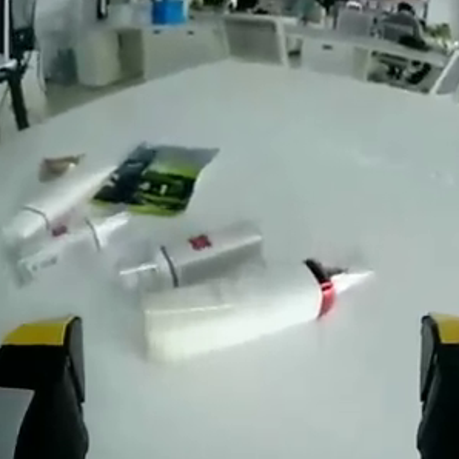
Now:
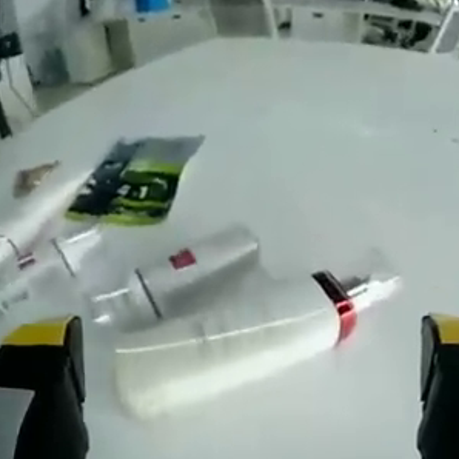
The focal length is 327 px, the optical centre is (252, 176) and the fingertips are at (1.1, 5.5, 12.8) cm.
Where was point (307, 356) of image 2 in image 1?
[297, 324]
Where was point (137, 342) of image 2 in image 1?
[158, 303]
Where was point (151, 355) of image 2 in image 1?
[168, 316]
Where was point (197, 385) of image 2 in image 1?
[209, 342]
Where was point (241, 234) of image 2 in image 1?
[249, 228]
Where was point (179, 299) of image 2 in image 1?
[195, 271]
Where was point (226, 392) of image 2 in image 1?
[233, 348]
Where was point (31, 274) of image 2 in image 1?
[62, 243]
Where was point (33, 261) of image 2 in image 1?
[66, 231]
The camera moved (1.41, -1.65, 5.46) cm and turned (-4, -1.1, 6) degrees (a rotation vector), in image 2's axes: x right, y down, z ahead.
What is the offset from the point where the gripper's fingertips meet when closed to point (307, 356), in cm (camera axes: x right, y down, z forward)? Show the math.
Same point in image 1: (297, 324)
Lens distortion: too large to triangulate
Estimated depth ≈ 16.2 cm
Right of the camera ≈ 3.1 cm
Down from the camera ≈ 10.2 cm
From the fingertips = (right, down, depth) - fingertips = (3.1, 10.2, 16.2) - (1.1, 5.5, 12.8) = (2.0, 4.7, 3.4) cm
Between the fingers? no
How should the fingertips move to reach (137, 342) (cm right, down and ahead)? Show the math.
Same point in image 1: (158, 303)
Lens distortion: too large to triangulate
Estimated depth ≈ 14.3 cm
Right of the camera ≈ -5.8 cm
Down from the camera ≈ 8.5 cm
From the fingertips = (right, down, depth) - fingertips = (-5.8, 8.5, 14.3) - (1.1, 5.5, 12.8) = (-6.9, 3.0, 1.5) cm
Between the fingers? no
